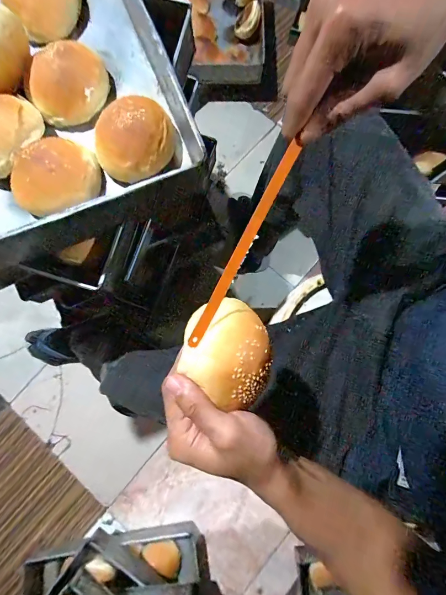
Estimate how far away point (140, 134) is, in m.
0.332
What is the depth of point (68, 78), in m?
0.348
